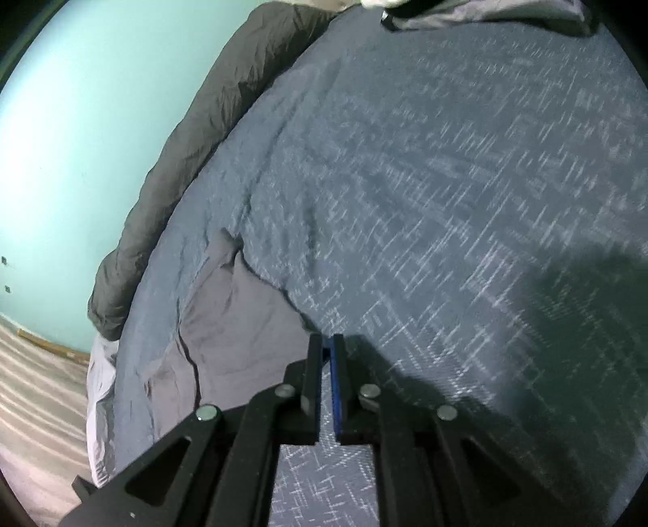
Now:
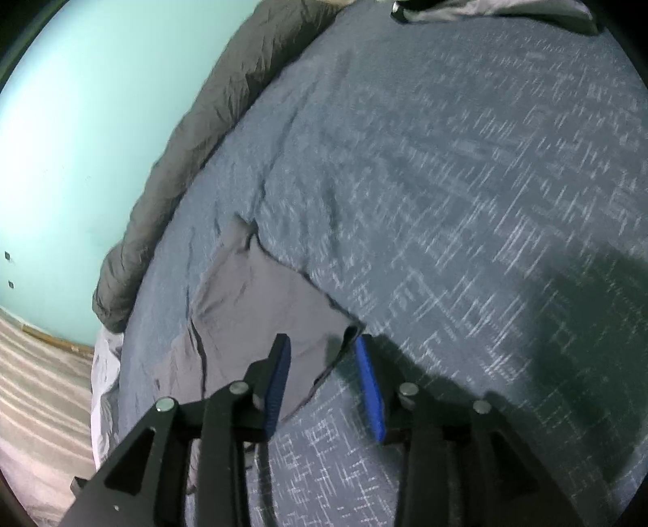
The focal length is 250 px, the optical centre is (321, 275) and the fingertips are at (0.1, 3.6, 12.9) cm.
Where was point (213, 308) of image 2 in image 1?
[199, 319]
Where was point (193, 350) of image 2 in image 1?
[183, 358]
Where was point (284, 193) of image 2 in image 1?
[268, 209]
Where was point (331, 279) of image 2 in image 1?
[306, 299]
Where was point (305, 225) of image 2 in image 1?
[286, 242]
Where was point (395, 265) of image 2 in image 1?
[366, 289]
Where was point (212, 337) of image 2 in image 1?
[198, 347]
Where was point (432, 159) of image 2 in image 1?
[408, 178]
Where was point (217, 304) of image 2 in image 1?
[203, 315]
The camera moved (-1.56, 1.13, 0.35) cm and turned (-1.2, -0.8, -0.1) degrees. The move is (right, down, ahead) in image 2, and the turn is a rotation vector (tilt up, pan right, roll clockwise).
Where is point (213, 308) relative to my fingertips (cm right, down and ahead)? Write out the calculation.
Same point in image 1: (199, 319)
Lens distortion: too large to triangulate
Estimated depth: about 27.5 cm
Right of the camera: about -12.8 cm
Down from the camera: about 3.9 cm
Offset = (right, down, depth) - fingertips = (-12.8, 3.9, 27.5) - (0.1, 3.6, 12.9) = (-12.9, 0.3, 14.6) cm
Would closing now pinch that exact spot? no
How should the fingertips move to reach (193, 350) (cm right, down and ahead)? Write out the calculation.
Same point in image 1: (183, 358)
Lens distortion: too large to triangulate
Estimated depth: about 28.1 cm
Right of the camera: about -16.5 cm
Down from the camera: about 9.7 cm
Offset = (right, down, depth) - fingertips = (-16.5, 9.7, 28.1) - (0.1, 3.6, 12.9) = (-16.6, 6.1, 15.2) cm
Would closing now pinch that exact spot? no
